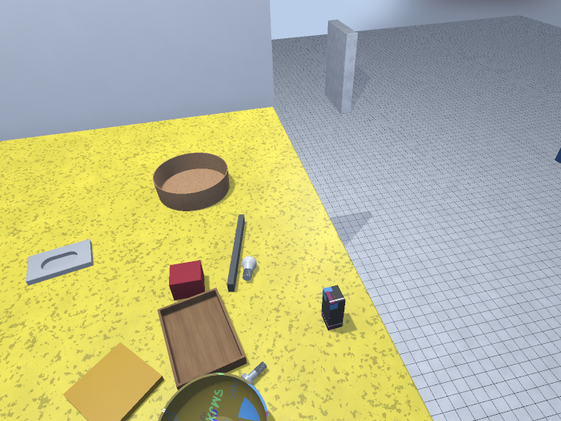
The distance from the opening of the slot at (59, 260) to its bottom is 0.6 cm.
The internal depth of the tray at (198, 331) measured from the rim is 1.2 cm.
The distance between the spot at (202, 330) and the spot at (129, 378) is 8.7 cm.
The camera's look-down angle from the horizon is 40°.
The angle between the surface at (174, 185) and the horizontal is 0°.
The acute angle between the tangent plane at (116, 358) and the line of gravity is 90°.
